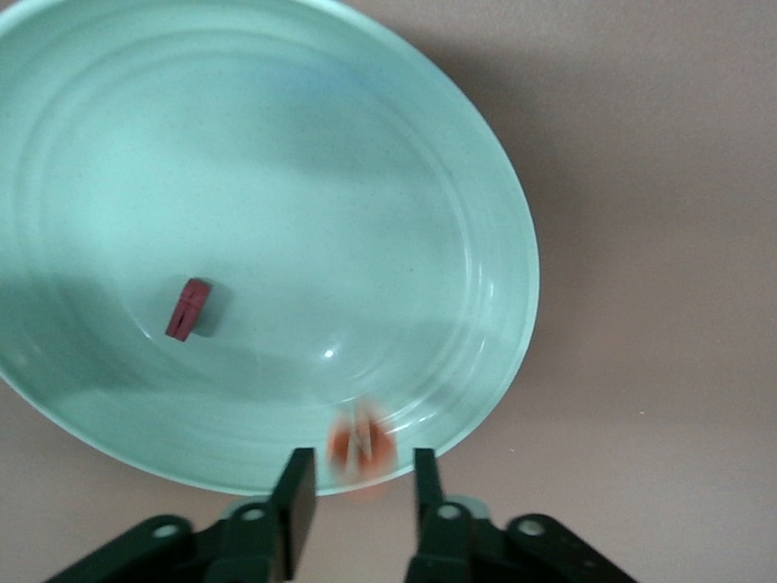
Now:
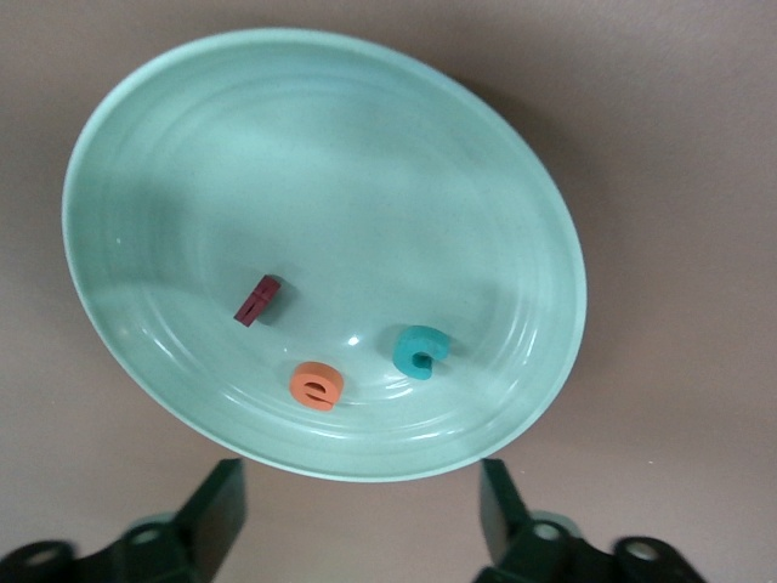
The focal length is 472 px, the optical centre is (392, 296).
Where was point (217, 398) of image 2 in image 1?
[165, 430]
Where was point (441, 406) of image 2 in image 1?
[410, 391]
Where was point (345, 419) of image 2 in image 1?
[311, 427]
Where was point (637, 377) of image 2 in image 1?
[609, 321]
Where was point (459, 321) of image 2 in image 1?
[410, 292]
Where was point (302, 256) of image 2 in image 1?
[226, 251]
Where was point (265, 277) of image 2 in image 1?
[190, 281]
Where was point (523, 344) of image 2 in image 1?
[483, 304]
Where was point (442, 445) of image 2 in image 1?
[419, 434]
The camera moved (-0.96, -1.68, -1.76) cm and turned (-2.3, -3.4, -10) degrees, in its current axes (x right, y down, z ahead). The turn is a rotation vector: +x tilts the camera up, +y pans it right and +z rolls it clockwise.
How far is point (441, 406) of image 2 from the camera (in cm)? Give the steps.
Same point in image 1: (410, 391)
Lens distortion: small
Corrected for the turn = (410, 391) rotated by (2.3, 3.4, 10) degrees = (423, 376)
Shift in y = 376 - 406 = -30 px
Pixels from centre = 376 - 296 = 80 px
Depth = (focal length · move down - pixels from centre · move ahead) / shift = (472 · (-1.68) - 80 · (-1.76)) / (-30) = (-792.96 - (-140.8)) / (-30) = -652.16 / (-30) = 21.7 cm
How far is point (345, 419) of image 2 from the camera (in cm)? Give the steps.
Same point in image 1: (311, 427)
Lens distortion: small
Corrected for the turn = (311, 427) rotated by (2.3, 3.4, 10) degrees = (321, 392)
Shift in y = 392 - 419 = -27 px
Pixels from centre = 392 - 296 = 96 px
Depth = (focal length · move down - pixels from centre · move ahead) / shift = (472 · (-1.68) - 96 · (-1.76)) / (-27) = (-792.96 - (-168.96)) / (-27) = -624 / (-27) = 23.1 cm
